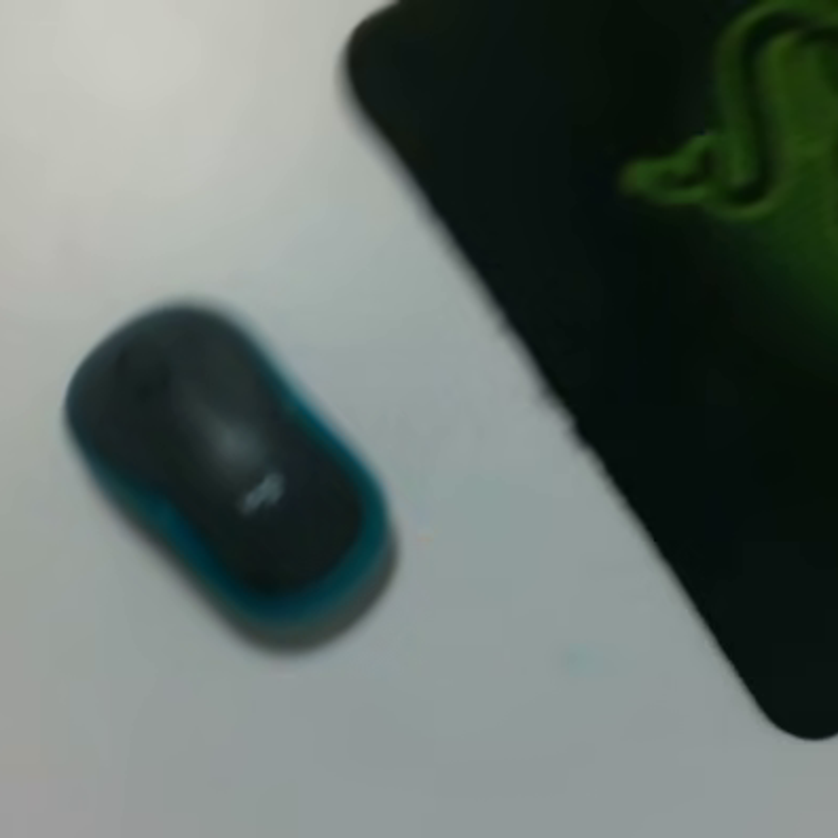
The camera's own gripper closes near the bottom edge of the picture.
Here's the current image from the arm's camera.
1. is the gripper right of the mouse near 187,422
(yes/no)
yes
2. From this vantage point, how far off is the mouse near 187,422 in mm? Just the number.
330
